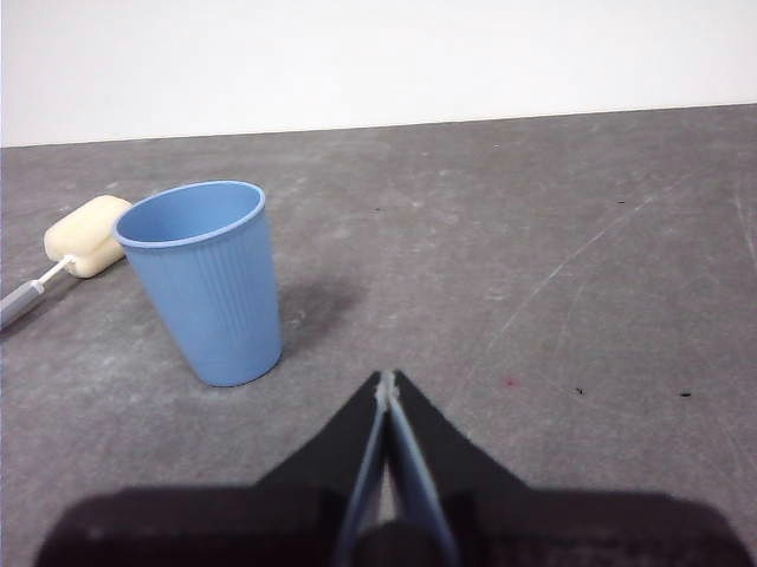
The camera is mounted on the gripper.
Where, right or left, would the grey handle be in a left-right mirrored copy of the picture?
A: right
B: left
A: right
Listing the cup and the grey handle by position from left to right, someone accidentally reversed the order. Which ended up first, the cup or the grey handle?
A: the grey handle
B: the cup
B: the cup
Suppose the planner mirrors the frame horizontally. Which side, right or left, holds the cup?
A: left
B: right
B: right
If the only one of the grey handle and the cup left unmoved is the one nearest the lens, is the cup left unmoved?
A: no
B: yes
B: yes
